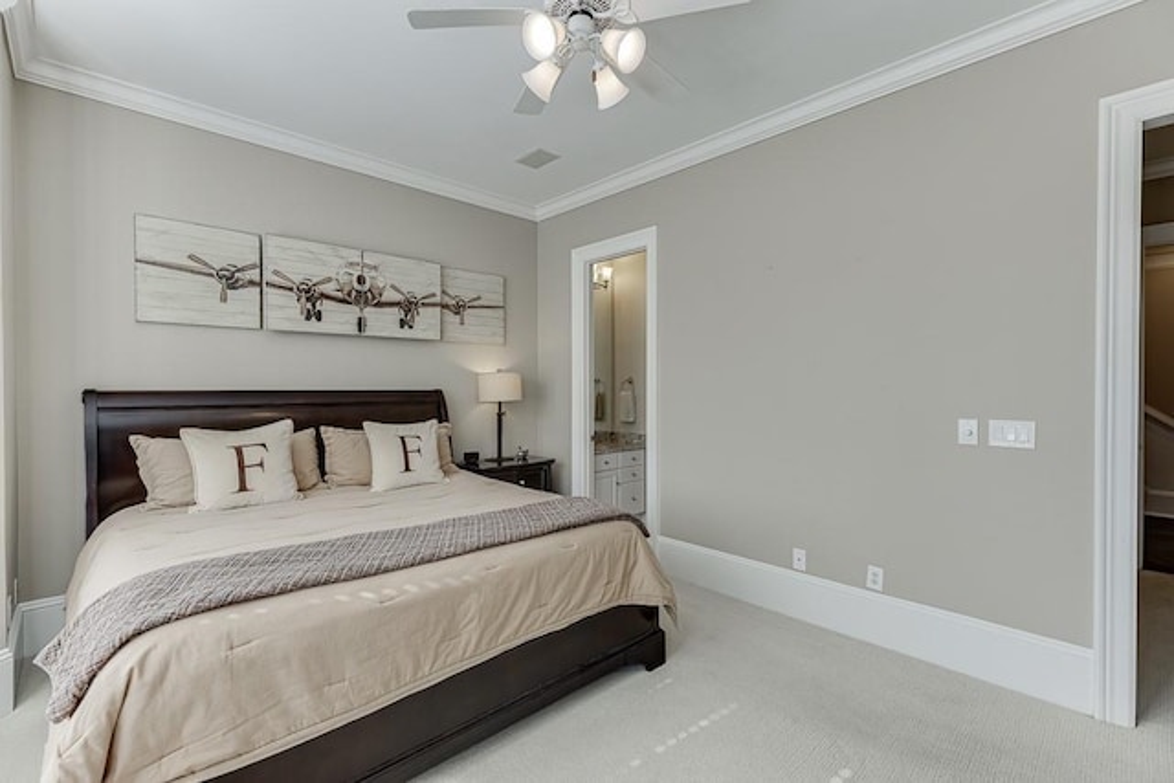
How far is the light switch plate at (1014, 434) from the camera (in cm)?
244.7
